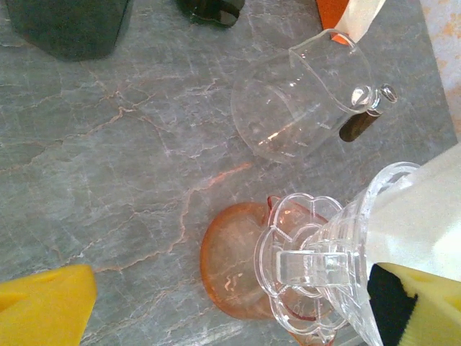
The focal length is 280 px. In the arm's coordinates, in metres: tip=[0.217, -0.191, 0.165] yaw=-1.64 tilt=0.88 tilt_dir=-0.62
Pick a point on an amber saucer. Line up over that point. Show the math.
Amber saucer: pixel (224, 267)
Going straight down, the gripper lands at: (127, 262)
Offset right in the image ≈ 0.087 m
Offset up in the image ≈ -0.007 m
Image right, in the arm's axes = (cos(yaw), sin(yaw)) = (cos(-1.64), sin(-1.64)) = (-0.069, -0.998)
Image up, in the arm's axes = (-sin(yaw), cos(yaw)) = (0.998, -0.069)
Move = offset right · image right + offset up · image up = 0.087 · (-0.069, -0.998) + (-0.007) · (0.998, -0.069) = (-0.013, -0.086) m
Target = tip + move = (0.217, -0.191) + (-0.013, -0.086) = (0.204, -0.277) m
Distance to move = √((-0.013)² + (-0.086)²) = 0.087 m
Already lined up (within 0.02 m)? 0.087 ≥ 0.02, so no
